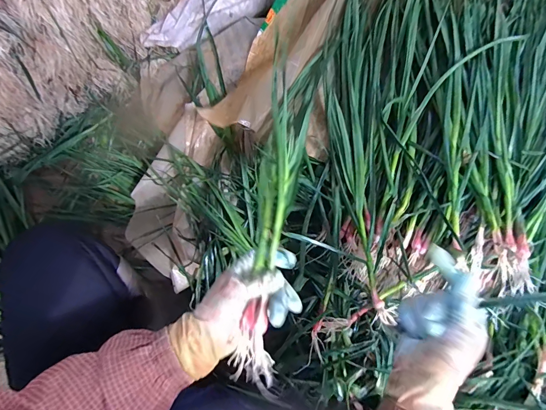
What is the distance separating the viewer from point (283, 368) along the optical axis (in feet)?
1.66

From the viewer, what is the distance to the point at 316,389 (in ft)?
1.57

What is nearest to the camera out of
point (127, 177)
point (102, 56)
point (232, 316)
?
point (232, 316)

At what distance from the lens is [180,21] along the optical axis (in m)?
0.71

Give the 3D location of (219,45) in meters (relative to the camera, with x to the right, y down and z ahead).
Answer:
(-0.113, -0.339, 0.728)

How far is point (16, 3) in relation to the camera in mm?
581

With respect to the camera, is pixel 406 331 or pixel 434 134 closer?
pixel 406 331

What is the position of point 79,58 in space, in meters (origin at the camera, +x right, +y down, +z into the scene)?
(-0.381, -0.289, 0.674)

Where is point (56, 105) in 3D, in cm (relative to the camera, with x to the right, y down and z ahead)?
(-46.6, -21.4, 73.5)

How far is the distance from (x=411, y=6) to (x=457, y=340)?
55.6 cm

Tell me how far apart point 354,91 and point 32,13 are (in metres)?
0.56

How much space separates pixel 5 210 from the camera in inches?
30.12

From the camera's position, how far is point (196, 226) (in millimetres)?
638

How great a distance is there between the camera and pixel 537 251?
0.47 metres

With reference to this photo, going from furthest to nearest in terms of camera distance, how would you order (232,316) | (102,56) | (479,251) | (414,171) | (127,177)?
(127,177), (102,56), (414,171), (479,251), (232,316)

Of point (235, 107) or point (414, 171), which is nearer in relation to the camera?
point (414, 171)

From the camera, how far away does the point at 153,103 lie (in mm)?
787

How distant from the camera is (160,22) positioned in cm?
70.2

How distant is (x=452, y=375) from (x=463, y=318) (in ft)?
0.18

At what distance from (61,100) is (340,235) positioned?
2.148 feet

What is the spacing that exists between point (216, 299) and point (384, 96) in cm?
42.7

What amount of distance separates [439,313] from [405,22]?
0.50 m

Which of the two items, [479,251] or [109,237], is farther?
[109,237]
